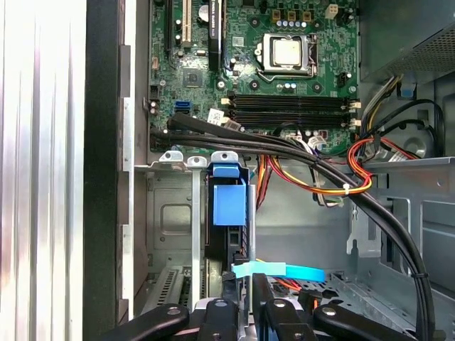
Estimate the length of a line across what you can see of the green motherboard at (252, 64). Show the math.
Physical size ≈ 24.8 cm
Edges: (149, 64), (357, 64)
Size in pixels = 357 - 149 = 208 px
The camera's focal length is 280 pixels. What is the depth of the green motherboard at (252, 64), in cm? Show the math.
Depth = focal length × physical size / size in pixels = 280 × 24.8 / 208 = 33.4 cm
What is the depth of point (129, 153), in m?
0.169
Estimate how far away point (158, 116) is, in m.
0.319
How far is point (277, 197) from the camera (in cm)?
34.5
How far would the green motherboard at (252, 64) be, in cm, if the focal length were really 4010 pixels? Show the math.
Depth = focal length × physical size / size in pixels = 4010 × 24.8 / 208 = 478.1 cm
